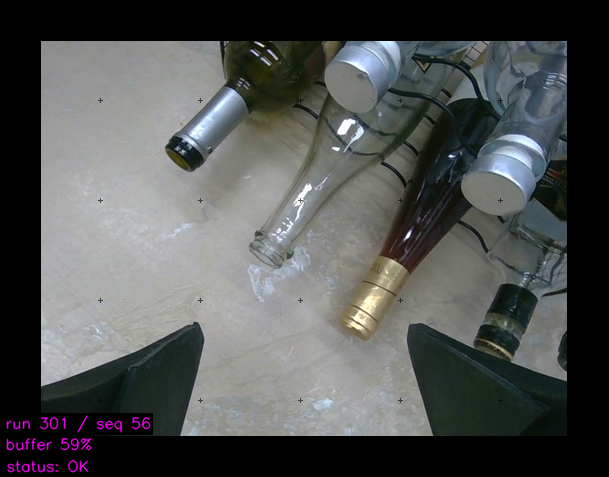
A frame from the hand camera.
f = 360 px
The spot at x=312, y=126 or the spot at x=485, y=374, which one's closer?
spot at x=485, y=374
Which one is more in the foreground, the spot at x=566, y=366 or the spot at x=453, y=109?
spot at x=566, y=366
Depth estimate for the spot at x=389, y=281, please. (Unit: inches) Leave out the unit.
10.7
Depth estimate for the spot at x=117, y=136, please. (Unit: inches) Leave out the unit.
12.6
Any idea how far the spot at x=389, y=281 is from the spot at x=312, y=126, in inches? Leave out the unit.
6.9
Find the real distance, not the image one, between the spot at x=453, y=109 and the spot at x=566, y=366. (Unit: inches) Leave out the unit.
8.8
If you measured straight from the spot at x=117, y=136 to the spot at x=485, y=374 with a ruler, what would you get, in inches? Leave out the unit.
13.4
